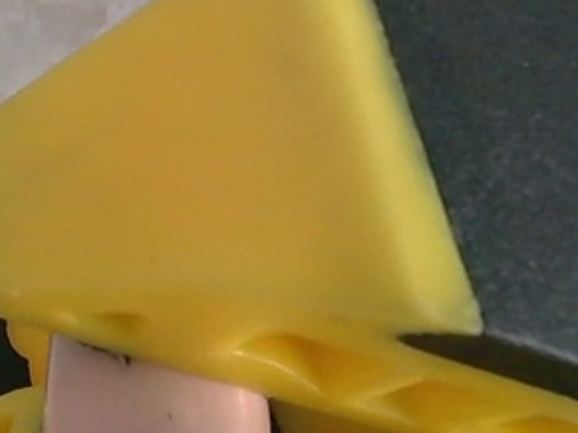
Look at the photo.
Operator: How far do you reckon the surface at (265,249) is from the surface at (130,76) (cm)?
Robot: 1.9 cm
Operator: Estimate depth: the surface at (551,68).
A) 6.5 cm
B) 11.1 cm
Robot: A
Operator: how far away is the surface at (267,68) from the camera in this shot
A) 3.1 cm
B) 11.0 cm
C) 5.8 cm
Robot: C
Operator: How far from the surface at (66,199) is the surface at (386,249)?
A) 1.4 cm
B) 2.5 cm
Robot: B
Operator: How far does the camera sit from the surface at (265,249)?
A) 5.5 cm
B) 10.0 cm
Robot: A
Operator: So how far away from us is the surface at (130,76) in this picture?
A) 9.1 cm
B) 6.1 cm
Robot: B
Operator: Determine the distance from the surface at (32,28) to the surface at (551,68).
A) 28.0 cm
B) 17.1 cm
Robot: A
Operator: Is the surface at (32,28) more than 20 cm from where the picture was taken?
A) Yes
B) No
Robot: A
